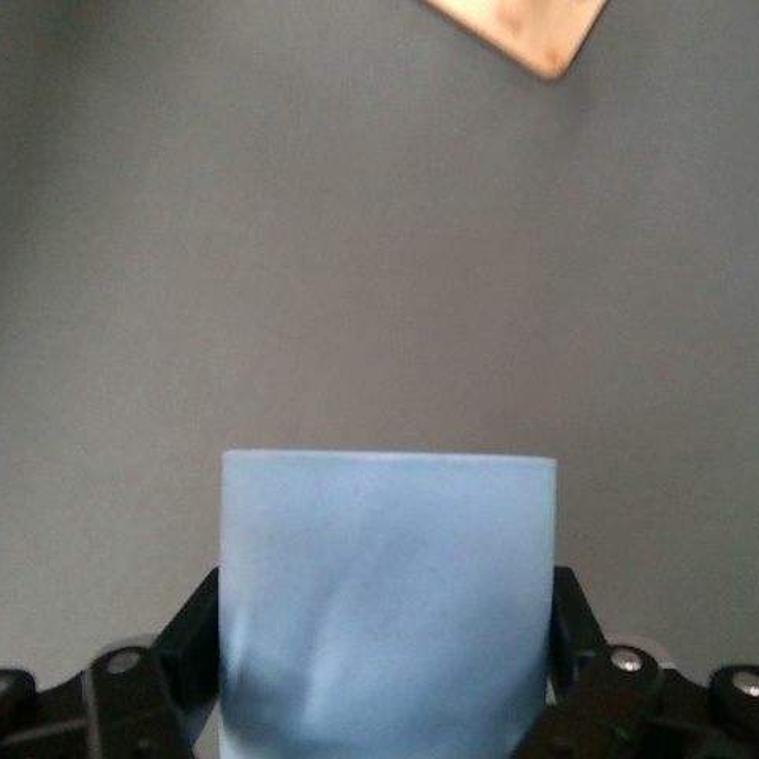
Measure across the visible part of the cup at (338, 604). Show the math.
True size ~ 6.9 cm
Edge pixels: (220, 604), (549, 604)
Size in pixels = 549 - 220 = 329 px
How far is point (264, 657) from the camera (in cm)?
12.3
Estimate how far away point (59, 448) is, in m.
0.565
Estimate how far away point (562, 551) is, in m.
0.583
